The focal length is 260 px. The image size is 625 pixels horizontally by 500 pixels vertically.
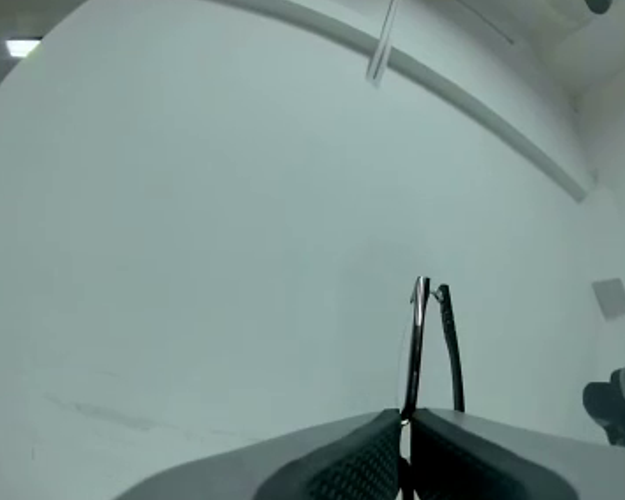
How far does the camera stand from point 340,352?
1.586 ft

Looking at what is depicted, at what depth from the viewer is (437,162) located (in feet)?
2.301

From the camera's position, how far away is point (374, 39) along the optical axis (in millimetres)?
740

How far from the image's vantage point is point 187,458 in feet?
1.230

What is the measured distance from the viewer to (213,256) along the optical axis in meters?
0.494

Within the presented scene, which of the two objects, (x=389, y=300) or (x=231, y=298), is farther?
(x=389, y=300)

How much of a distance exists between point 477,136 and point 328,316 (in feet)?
2.738

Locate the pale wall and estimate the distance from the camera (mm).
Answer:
(185, 220), 503 mm

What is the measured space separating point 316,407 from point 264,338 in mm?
155

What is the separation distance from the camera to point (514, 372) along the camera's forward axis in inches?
21.43

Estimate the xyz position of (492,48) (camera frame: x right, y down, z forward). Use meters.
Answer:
(0.832, -1.107, 1.012)

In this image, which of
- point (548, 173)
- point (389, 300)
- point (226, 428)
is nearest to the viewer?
point (226, 428)

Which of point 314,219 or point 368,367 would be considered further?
point 314,219

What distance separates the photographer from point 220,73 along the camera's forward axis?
624mm

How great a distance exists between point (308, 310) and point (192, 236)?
0.821ft

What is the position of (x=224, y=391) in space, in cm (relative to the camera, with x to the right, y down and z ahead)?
(-15.9, 23.1, 42.5)

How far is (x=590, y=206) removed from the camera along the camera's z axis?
0.886m

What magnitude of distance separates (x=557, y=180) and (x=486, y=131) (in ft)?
1.655
